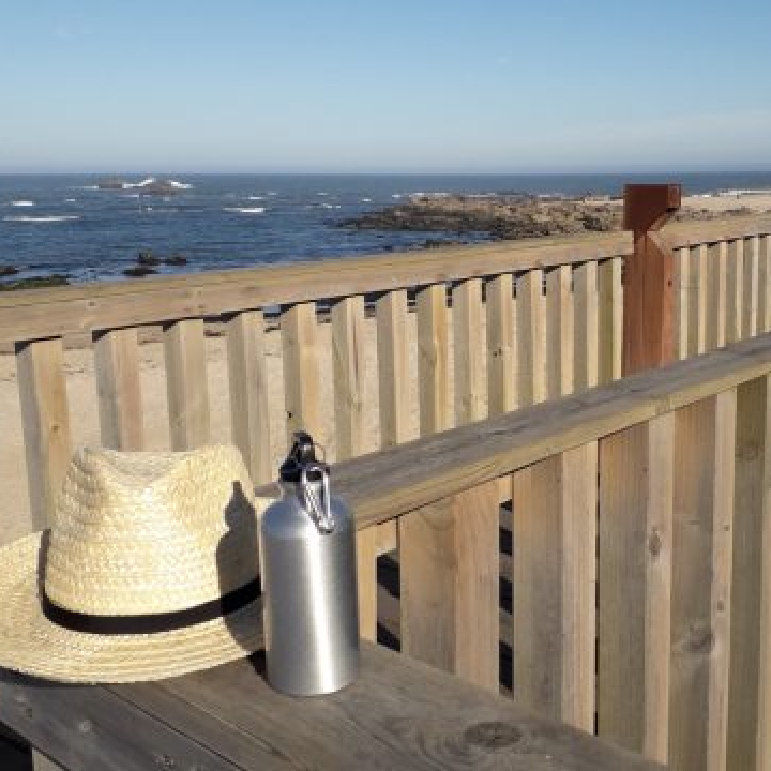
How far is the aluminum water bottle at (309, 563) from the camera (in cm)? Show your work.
Opposite edges: (304, 432), (312, 697)
Physical size: about 27.8 cm
Size in pixels = sqrt((312 - 304)^2 + (697 - 432)^2) = 265 px
Focal length: about 1070 px
Distance = focal length * physical size / size in pixels = 1070 * 27.8 / 265 = 112.2 cm
